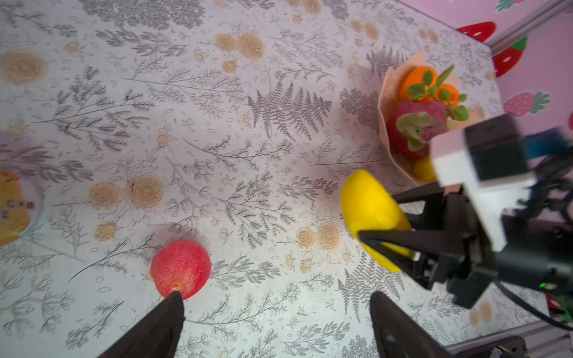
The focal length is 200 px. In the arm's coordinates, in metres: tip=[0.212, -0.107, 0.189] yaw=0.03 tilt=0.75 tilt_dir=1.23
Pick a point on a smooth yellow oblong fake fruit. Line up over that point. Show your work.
Smooth yellow oblong fake fruit: pixel (371, 210)
Spot straight below the gripper: (232, 259)
Error right in the image ~ 0.125 m
Error up in the image ~ 0.050 m
Image right, in the arm's axes = (cos(yaw), sin(yaw)) = (cos(0.03), sin(0.03)) = (1.000, 0.030)
Image up, in the arm's axes = (-sin(yaw), cos(yaw)) = (-0.030, 1.000)
Move = error right * image right + error up * image up = 0.125 * (1.000, 0.030) + 0.050 * (-0.030, 1.000) = (0.123, 0.054) m
Goal = tip + move = (0.212, -0.107) + (0.123, 0.054) = (0.335, -0.053) m
Distance to move = sqrt(0.123**2 + 0.054**2) = 0.134 m
Lined up to begin with (within 0.02 m)? 0.134 >= 0.02, so no
